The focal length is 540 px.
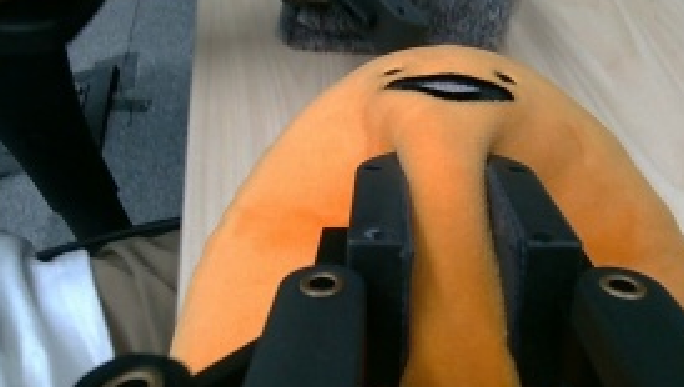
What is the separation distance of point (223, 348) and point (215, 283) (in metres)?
0.01

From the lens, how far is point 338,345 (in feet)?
0.20

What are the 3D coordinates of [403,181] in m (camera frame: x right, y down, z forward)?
(0.011, -0.002, 0.093)

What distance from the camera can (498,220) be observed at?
0.283 feet

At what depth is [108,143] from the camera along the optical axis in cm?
129.9

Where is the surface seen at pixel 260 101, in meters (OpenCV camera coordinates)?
(-0.047, -0.055, 0.322)

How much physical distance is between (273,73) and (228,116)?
0.130ft

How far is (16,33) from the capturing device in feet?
1.07

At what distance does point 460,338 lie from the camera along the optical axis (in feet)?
0.26

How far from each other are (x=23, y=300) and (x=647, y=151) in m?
0.36

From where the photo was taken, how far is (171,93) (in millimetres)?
1352

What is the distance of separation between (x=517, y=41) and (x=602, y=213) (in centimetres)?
22.2

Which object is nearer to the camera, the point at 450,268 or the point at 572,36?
the point at 450,268

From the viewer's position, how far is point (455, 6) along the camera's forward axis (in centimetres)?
28.4

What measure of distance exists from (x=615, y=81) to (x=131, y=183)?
3.658 feet

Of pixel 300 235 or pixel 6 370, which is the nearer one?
pixel 300 235

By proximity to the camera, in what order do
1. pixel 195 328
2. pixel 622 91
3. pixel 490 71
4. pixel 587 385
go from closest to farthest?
pixel 587 385 → pixel 195 328 → pixel 490 71 → pixel 622 91

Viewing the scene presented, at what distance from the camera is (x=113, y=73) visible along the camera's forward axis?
1.43m

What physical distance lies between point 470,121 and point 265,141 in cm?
20.5

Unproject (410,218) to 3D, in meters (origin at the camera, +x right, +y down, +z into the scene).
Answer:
(0.011, 0.004, 0.084)

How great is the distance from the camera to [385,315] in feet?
0.25

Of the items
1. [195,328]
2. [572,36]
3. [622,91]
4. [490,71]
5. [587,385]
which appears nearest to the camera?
[587,385]

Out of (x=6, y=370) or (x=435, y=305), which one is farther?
(x=6, y=370)
